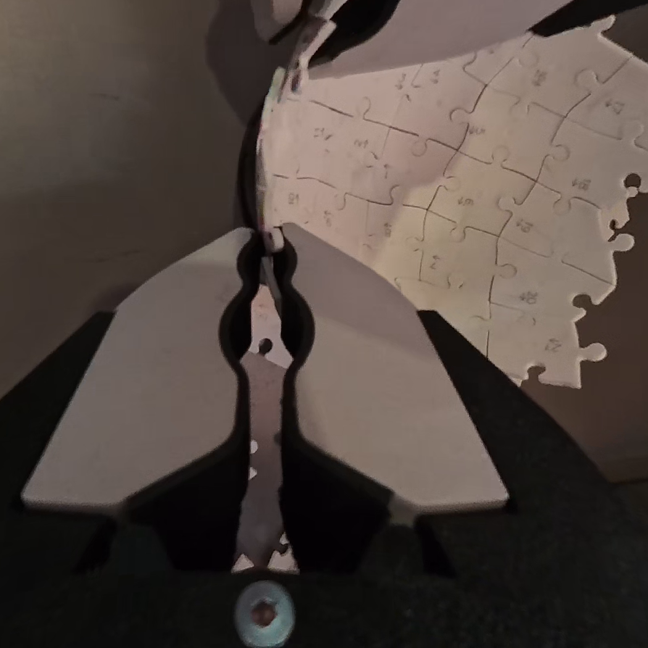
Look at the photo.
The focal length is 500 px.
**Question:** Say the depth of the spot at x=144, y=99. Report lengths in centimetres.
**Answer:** 14.4

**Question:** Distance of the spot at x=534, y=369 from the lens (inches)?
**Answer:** 7.2

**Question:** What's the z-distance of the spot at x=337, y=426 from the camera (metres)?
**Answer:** 0.076

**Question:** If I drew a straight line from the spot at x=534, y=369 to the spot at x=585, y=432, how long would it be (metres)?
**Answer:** 0.142

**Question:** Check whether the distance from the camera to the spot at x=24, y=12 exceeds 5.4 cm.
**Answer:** yes

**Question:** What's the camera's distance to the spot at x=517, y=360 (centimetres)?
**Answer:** 17.8

